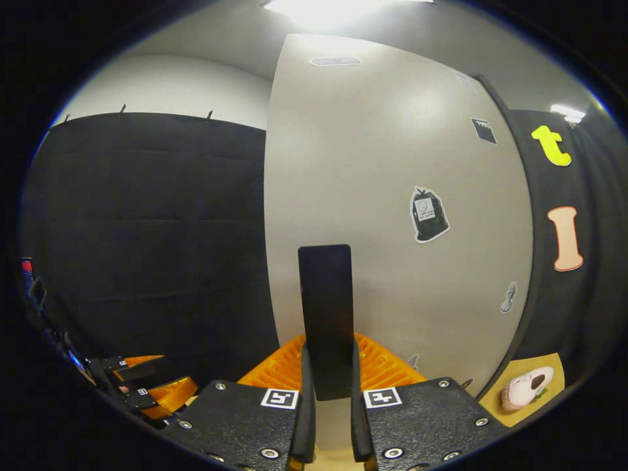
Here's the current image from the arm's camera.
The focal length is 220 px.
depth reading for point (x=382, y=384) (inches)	2.8
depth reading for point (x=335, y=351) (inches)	4.4
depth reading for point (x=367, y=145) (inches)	5.9
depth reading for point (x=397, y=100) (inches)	5.6
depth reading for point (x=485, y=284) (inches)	4.6
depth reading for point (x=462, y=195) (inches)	5.0
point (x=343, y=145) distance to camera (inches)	6.2
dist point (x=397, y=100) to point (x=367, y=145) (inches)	2.6
